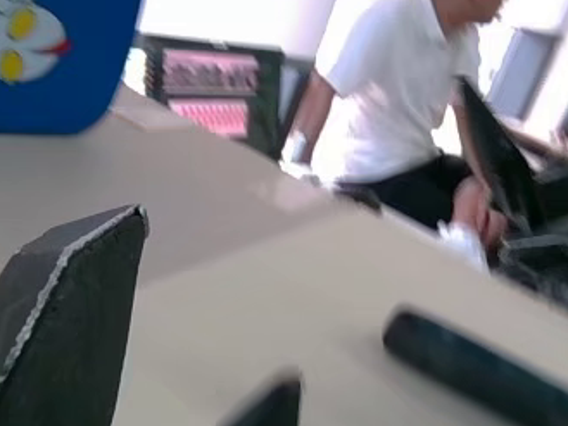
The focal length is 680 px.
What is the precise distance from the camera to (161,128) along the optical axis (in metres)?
0.725

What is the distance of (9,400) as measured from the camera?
63mm

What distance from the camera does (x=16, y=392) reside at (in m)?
0.065

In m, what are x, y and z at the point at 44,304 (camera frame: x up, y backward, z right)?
(-0.009, -0.071, -0.024)

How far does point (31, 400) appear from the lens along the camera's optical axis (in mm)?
67

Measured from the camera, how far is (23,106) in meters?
0.564

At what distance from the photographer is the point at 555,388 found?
0.417m

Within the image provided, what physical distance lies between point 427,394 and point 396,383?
2.0 cm

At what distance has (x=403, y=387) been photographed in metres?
0.413

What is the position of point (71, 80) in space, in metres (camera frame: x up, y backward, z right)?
(0.112, -0.584, -0.178)

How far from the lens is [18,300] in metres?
0.071

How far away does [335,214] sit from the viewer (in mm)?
668

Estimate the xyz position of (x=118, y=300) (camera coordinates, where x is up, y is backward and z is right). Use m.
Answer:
(-0.011, -0.091, -0.022)
